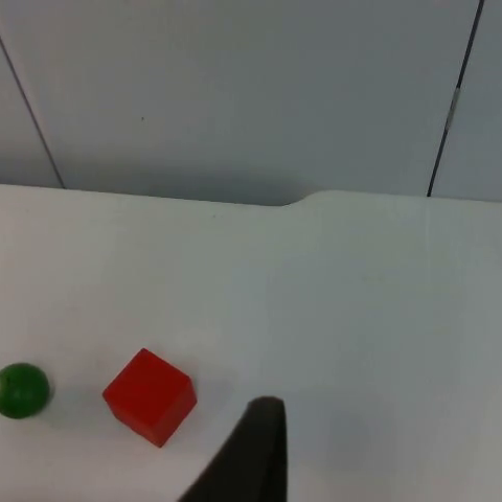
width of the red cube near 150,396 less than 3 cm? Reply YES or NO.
NO
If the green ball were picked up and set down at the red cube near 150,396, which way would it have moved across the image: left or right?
Right
